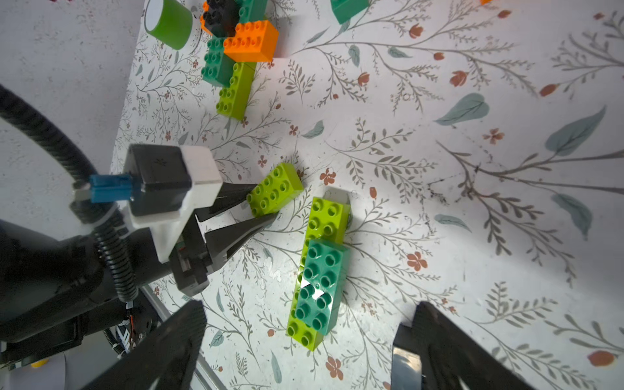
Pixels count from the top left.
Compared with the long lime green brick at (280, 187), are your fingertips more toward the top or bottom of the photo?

Bottom.

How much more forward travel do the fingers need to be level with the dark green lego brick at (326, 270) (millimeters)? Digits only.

68

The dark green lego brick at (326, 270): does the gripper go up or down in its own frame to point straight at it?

down

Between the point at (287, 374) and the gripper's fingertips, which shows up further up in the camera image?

The gripper's fingertips.

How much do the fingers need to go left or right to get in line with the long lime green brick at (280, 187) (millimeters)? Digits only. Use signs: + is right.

-31

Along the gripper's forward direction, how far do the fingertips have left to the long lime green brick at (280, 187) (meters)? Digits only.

0.134

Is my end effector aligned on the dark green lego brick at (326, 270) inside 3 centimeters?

No.

